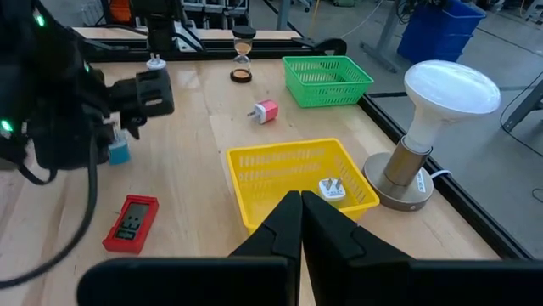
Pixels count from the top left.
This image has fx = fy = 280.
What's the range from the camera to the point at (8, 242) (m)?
Somewhere near 0.271 m.
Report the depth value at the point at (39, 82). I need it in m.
0.219 m.
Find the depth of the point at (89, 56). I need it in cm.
Around 53.3 cm.
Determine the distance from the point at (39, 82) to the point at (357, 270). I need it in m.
Best guess: 0.276 m.
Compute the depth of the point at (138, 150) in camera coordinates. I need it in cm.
Somewhere near 38.7 cm.
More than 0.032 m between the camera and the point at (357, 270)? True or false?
True
